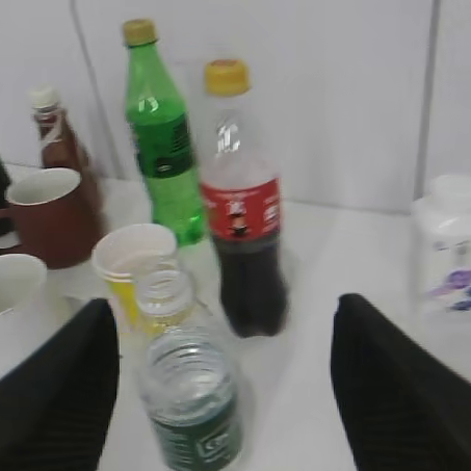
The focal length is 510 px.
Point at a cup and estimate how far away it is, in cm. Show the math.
Location: (57, 224)
Opposite edges: (19, 181), (59, 268)
Span in the image = √((59 − 19)² + (268 − 181)²) = 96 px
Actual span ≈ 11.1 cm
Distance = focal length × actual span ÷ span in the image = 510 × 11.1 ÷ 96 = 59.0 cm
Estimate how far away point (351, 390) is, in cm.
10.6
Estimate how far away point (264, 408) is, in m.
0.42
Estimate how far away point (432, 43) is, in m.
0.50
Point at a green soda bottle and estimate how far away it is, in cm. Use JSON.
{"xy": [157, 120], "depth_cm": 52.5}
